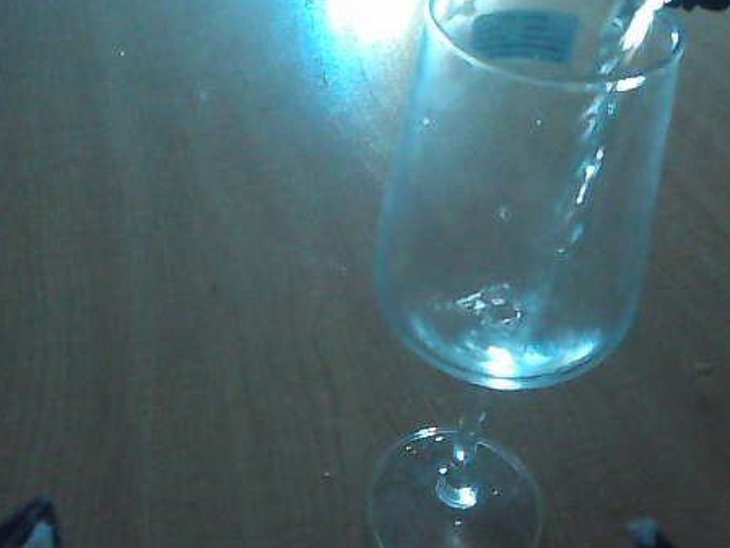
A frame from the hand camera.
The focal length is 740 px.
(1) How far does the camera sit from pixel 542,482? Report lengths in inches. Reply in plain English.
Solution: The range from the camera to pixel 542,482 is 13.0 inches.
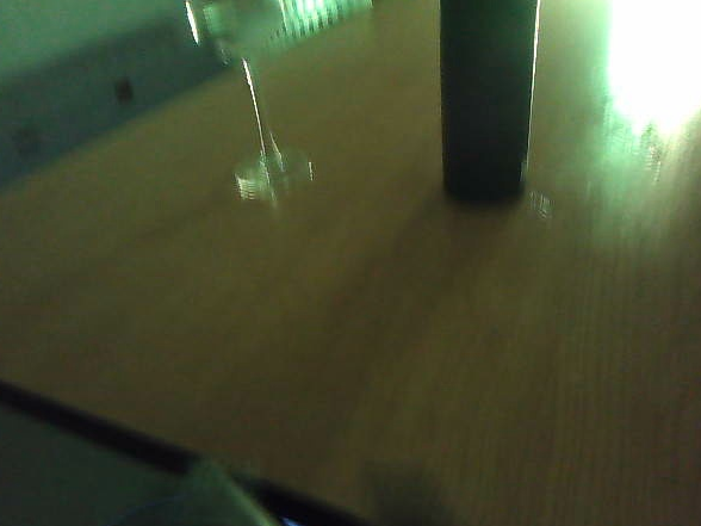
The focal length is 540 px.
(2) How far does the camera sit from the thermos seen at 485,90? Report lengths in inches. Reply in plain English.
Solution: The range from the camera to the thermos seen at 485,90 is 14.6 inches.
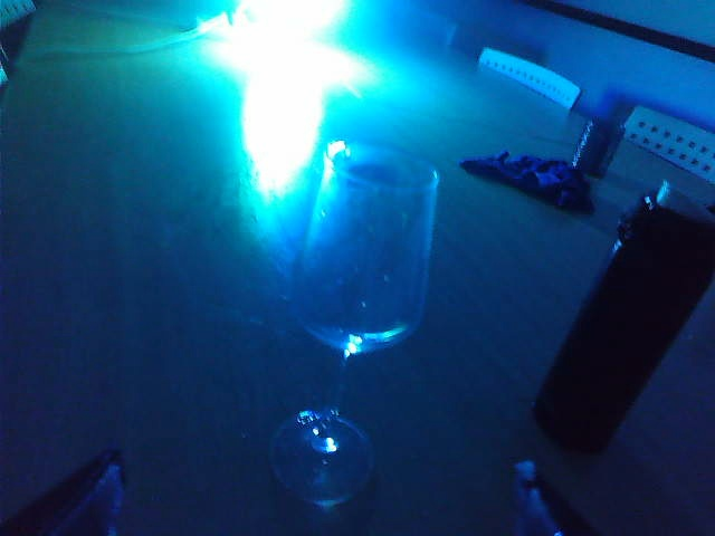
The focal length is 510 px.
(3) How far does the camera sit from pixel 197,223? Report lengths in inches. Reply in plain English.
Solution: The range from the camera to pixel 197,223 is 23.7 inches.
